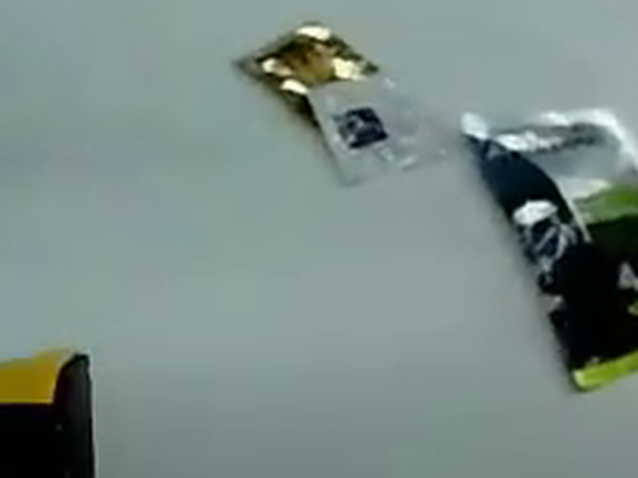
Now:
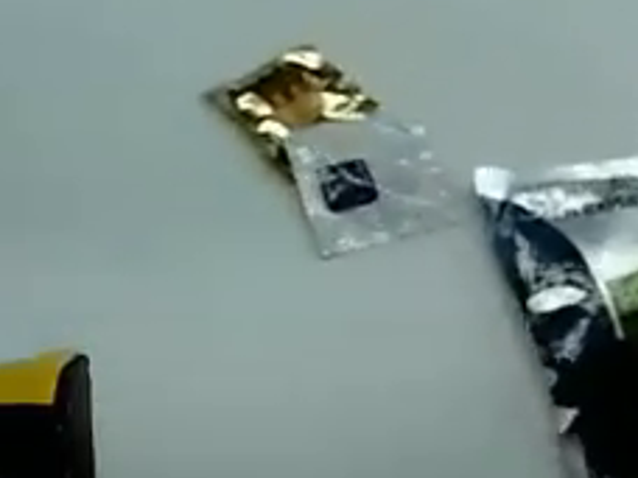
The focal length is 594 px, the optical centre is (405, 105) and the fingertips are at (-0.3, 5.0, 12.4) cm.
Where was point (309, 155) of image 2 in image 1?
[328, 105]
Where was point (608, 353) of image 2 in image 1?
[580, 254]
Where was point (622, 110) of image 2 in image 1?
[578, 73]
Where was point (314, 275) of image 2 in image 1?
[336, 199]
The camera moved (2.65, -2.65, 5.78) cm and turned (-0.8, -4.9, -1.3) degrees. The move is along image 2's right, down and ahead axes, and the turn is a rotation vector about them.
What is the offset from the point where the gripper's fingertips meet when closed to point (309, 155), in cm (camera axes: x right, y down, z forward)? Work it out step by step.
Match in image 1: (328, 105)
Lens distortion: small
With the camera's turn undone = (328, 105) rotated by (0.8, 4.9, 1.3) degrees = (379, 96)
Disparity in x = 379 − 309 = 70 px
Pixels from centre = 379 − 405 = -26 px
Depth = (focal length × move right − pixels from centre × move ahead) / disparity = (594 × 2.65 − (-26) × 5.78) / 70 = (1574.1 − (-150.28)) / 70 = 1724.38 / 70 = 24.6 cm
Right of the camera = (x − centre x) × depth / focal length = (309 − 405) × 24.6 / 594 = -4.0 cm
Down from the camera = (y − centre y) × depth / focal length = (155 − 105) × 24.6 / 594 = 2.1 cm
From the fingertips = (right, down, depth) − fingertips = (-4.0, 2.1, 24.6) − (-0.3, 5.0, 12.4) = (-3.7, -2.9, 12.2) cm
Between the fingers? no
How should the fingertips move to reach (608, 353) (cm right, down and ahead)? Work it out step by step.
Match in image 1: (580, 254)
Lens distortion: too large to triangulate
Estimated depth ≈ 21.0 cm
Right of the camera ≈ 8.0 cm
Down from the camera ≈ 9.8 cm
From the fingertips = (right, down, depth) − fingertips = (8.0, 9.8, 21.0) − (-0.3, 5.0, 12.4) = (8.3, 4.8, 8.6) cm
Between the fingers? no
